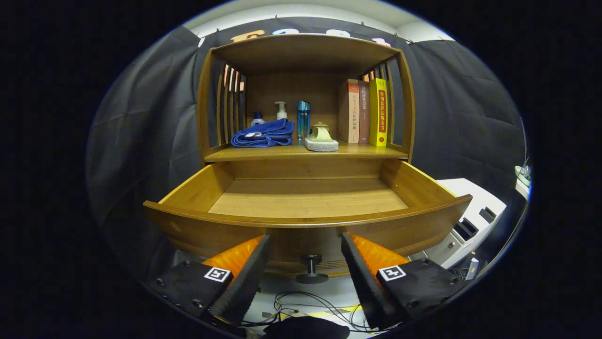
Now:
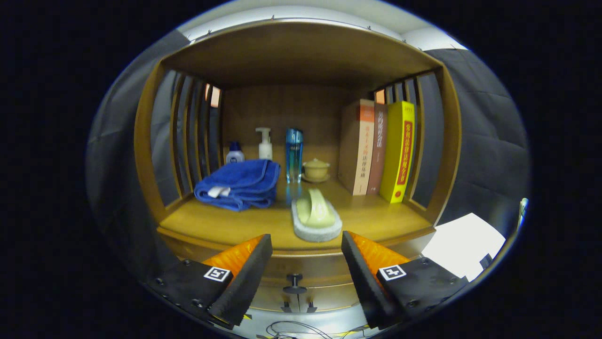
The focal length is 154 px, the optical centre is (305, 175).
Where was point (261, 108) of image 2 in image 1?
[277, 89]
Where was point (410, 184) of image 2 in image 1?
[389, 133]
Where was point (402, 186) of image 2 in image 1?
[384, 134]
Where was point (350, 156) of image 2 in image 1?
[345, 117]
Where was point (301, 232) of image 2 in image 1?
[312, 146]
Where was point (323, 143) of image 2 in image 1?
[326, 112]
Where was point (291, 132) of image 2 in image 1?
[301, 103]
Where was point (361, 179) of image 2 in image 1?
[354, 131]
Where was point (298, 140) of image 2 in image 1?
[306, 108]
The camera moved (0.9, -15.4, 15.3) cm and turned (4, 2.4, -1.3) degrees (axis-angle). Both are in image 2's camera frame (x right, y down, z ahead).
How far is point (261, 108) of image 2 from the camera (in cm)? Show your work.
Match in image 1: (277, 89)
Lens distortion: too large to triangulate
Depth by eye ~ 47.0 cm
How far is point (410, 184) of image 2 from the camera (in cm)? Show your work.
Match in image 1: (389, 133)
Lens distortion: too large to triangulate
Depth by eye ~ 31.0 cm
